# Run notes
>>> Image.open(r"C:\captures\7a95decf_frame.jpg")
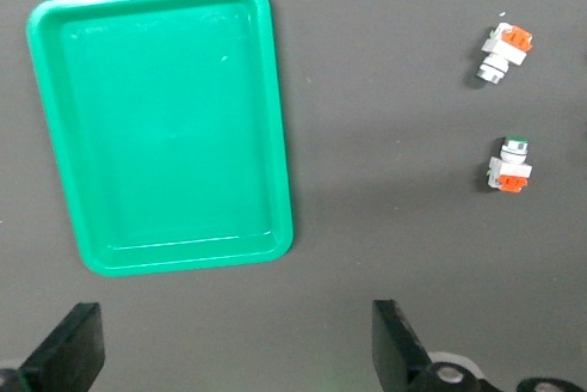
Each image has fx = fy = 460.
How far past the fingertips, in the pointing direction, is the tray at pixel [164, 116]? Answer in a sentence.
For the fingertips to be even with the tray at pixel [164, 116], the arm must advance 0.393 metres.
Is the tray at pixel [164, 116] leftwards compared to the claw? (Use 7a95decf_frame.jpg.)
Yes.
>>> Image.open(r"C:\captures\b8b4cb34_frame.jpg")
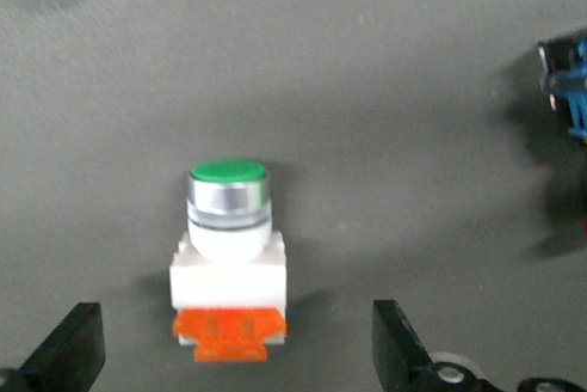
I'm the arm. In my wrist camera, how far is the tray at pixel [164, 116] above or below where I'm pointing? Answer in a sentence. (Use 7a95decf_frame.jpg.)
Aligning the fingers with the tray at pixel [164, 116], as seen in the wrist camera, takes a vertical move of 0.076 metres up.
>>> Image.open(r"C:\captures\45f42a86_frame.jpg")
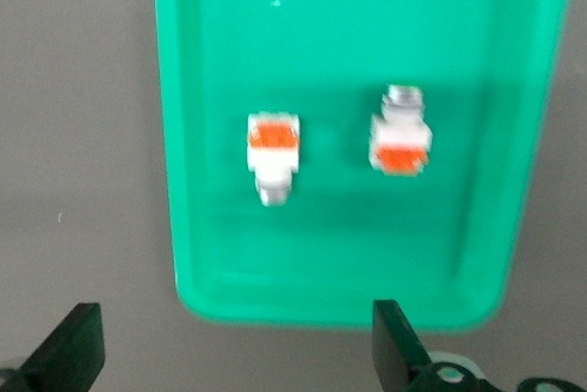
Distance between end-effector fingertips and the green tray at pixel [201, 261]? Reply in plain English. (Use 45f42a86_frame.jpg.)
Straight-line range from the fingertips to the green tray at pixel [201, 261]: 0.228 metres.
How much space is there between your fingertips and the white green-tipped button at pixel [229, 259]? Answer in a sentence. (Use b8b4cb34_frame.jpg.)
The white green-tipped button at pixel [229, 259] is located 0.033 metres from the end effector's fingertips.
